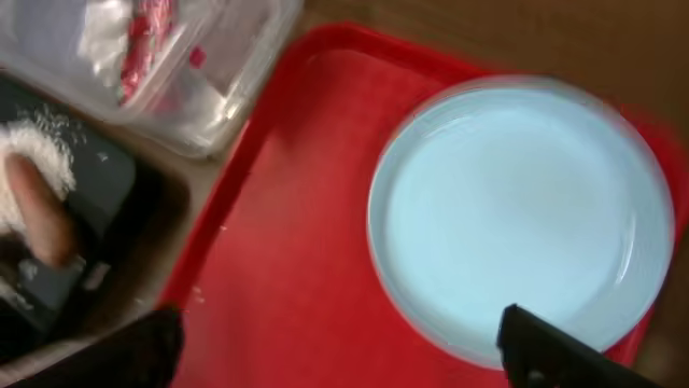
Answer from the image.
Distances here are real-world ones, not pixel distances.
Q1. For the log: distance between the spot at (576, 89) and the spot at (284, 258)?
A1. Estimated: 0.251 m.

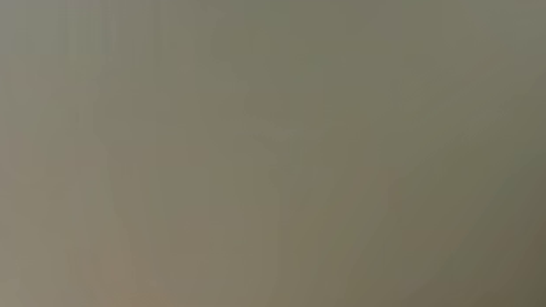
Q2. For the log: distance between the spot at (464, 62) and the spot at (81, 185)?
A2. Estimated: 0.420 m.

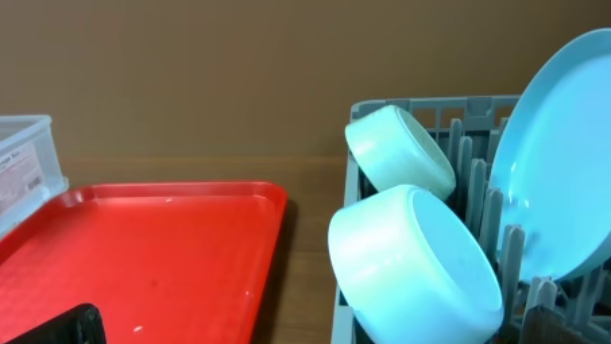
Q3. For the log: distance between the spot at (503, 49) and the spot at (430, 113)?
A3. Estimated: 0.132 m.

